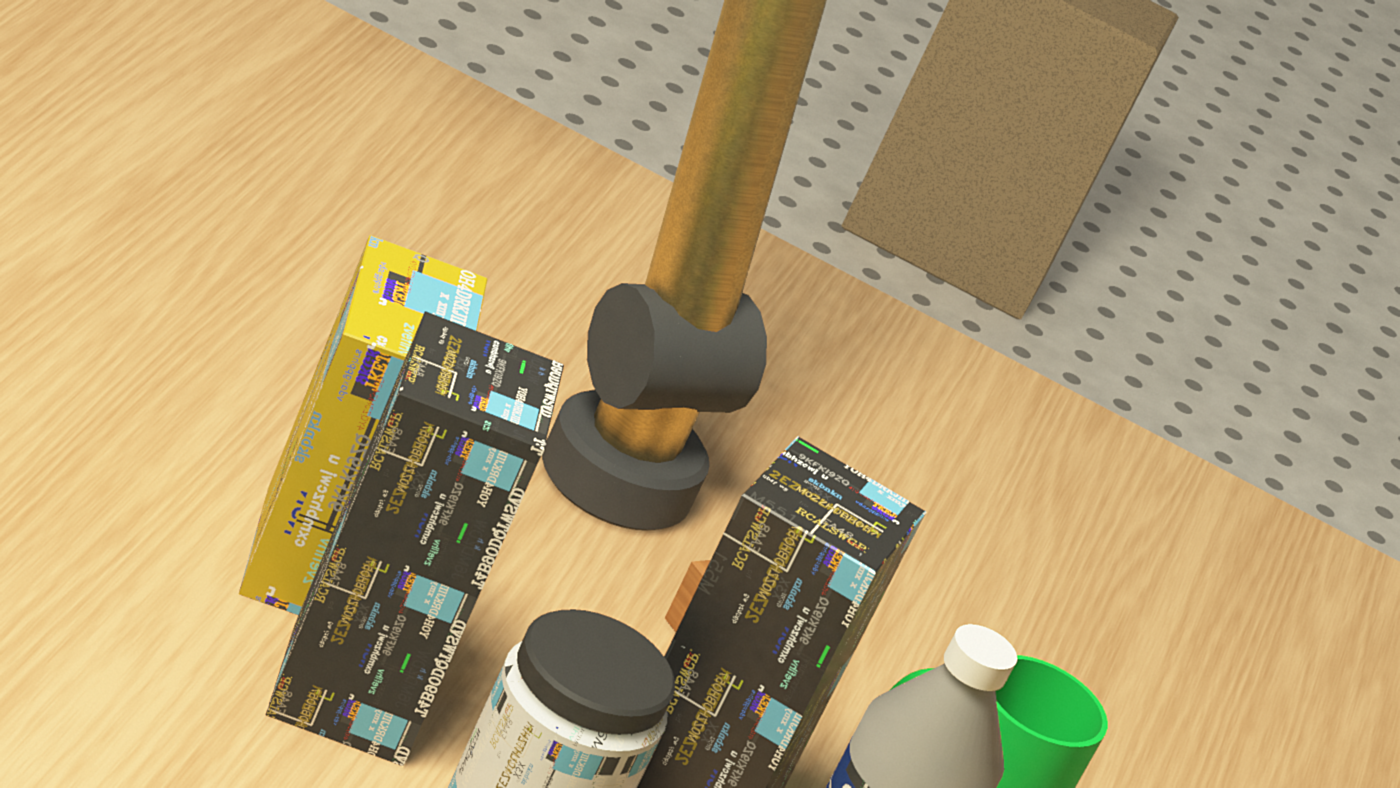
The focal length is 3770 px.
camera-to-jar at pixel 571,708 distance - 1.68 m.
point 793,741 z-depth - 1.75 m.
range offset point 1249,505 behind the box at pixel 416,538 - 0.59 m.
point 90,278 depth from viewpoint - 2.01 m.
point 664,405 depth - 1.97 m.
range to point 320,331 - 2.05 m.
